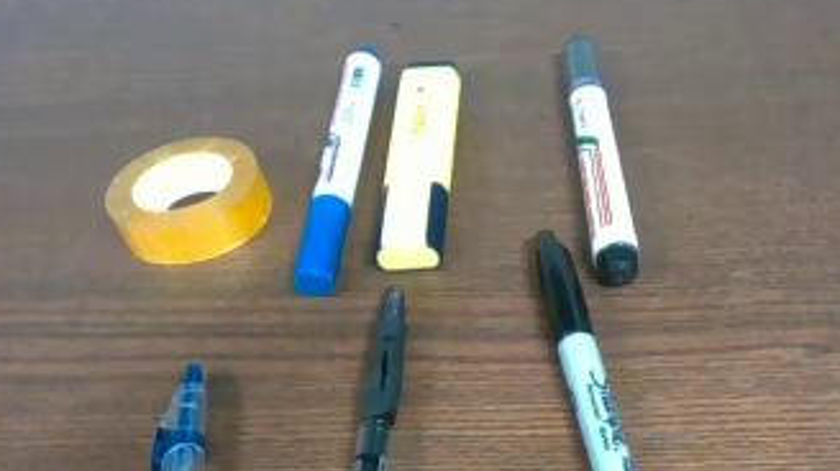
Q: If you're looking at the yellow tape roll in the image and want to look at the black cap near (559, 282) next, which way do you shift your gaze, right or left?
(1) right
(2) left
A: 1
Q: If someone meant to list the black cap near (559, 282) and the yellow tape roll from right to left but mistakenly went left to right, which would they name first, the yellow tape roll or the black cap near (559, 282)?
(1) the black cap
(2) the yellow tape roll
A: 2
